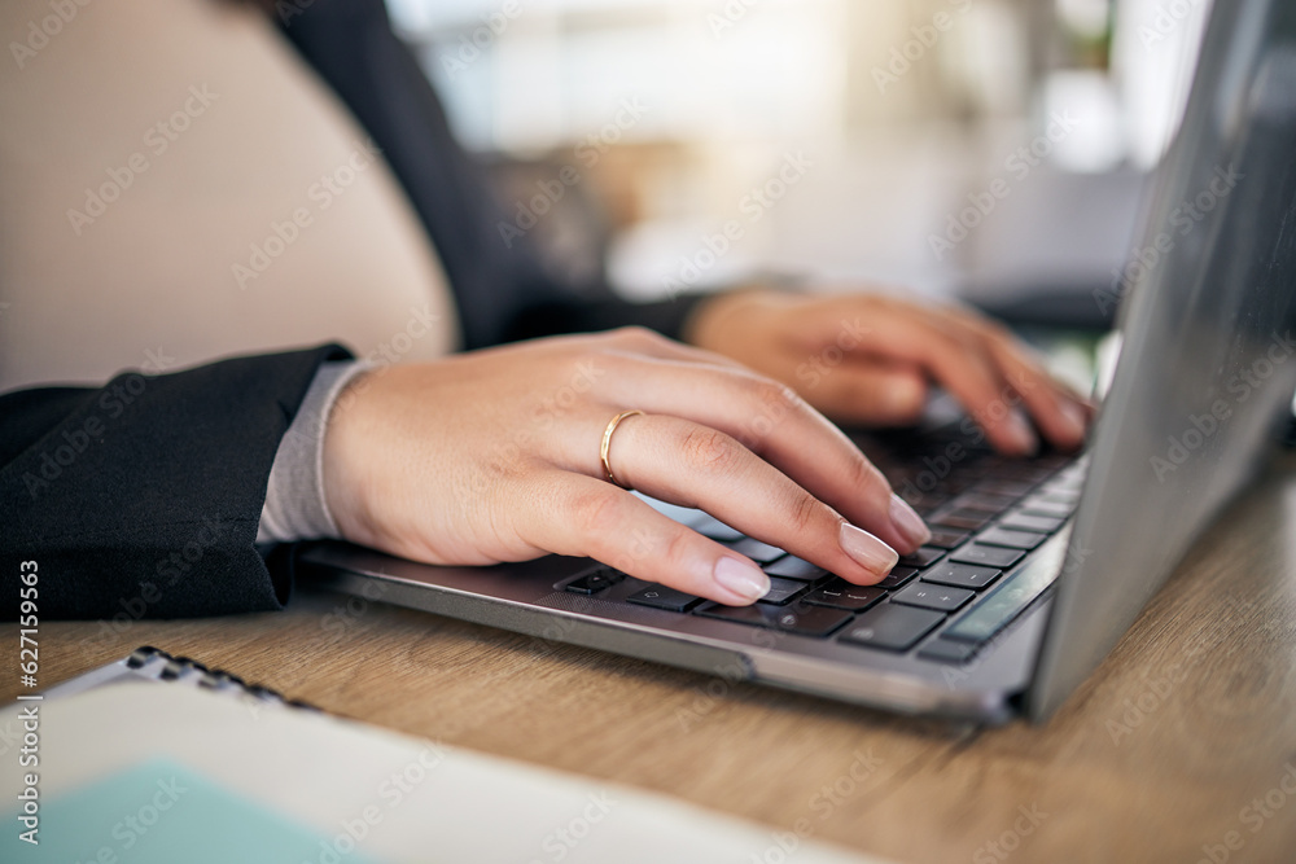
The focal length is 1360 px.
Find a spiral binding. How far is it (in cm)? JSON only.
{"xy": [201, 676], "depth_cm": 33.6}
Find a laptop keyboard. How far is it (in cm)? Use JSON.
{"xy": [923, 579], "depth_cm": 36.2}
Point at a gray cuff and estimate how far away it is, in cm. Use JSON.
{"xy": [305, 464], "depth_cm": 40.2}
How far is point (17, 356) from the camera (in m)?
0.520
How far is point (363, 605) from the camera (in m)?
0.393
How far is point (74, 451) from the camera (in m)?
0.384
